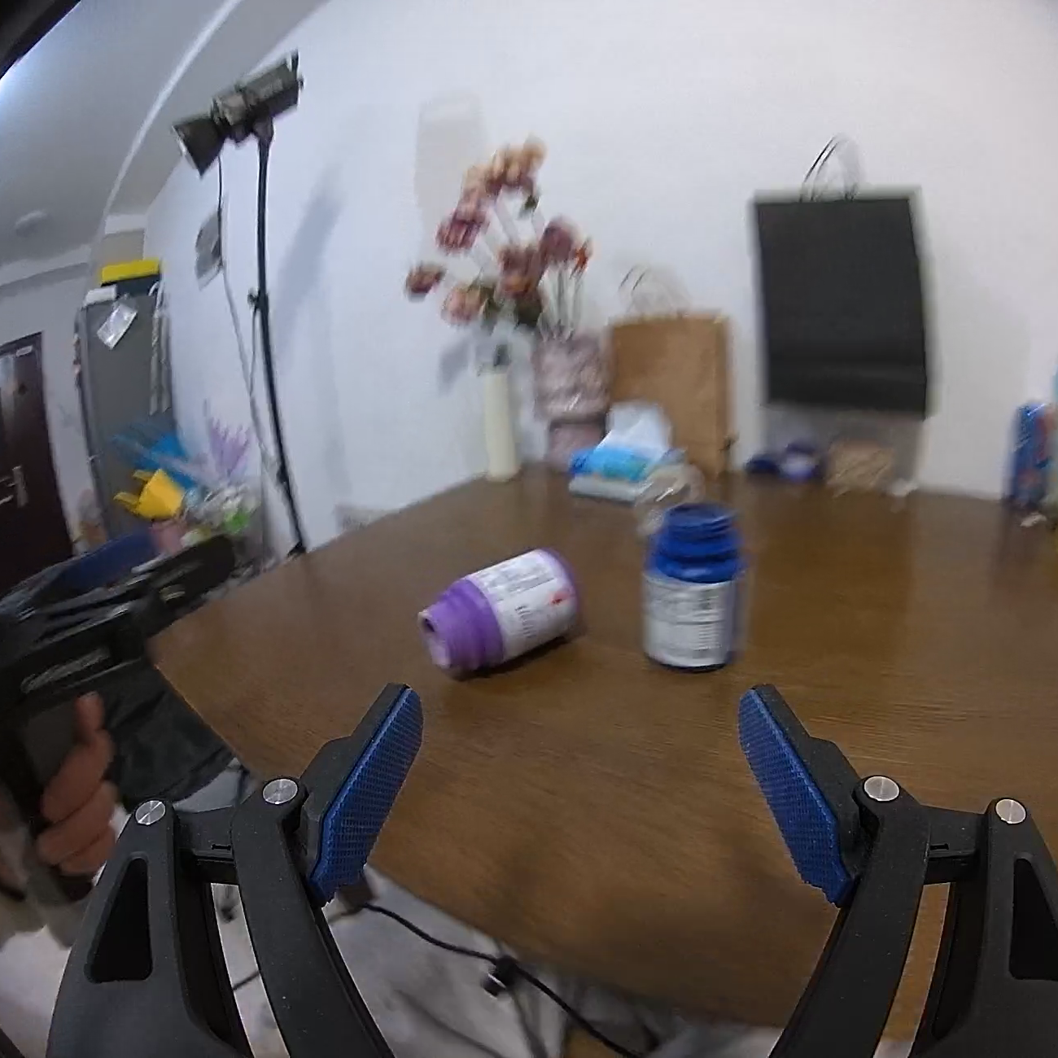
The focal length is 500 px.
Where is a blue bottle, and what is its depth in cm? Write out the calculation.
Location: (694, 560)
Edge pixels: (687, 669), (698, 504)
Apparent size = √((698 − 687)² + (669 − 504)²) = 165 px
True size ≈ 10.4 cm
Distance from the camera = focal length × true size ÷ apparent size = 500 × 10.4 ÷ 165 = 31.5 cm
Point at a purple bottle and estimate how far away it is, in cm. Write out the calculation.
Location: (518, 604)
Edge pixels: (482, 569), (517, 656)
Apparent size = √((517 − 482)² + (656 − 569)²) = 94 px
True size ≈ 6.1 cm
Distance from the camera = focal length × true size ÷ apparent size = 500 × 6.1 ÷ 94 = 32.4 cm
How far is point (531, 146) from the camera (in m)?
0.512
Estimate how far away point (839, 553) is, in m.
0.468
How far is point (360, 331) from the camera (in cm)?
115.0
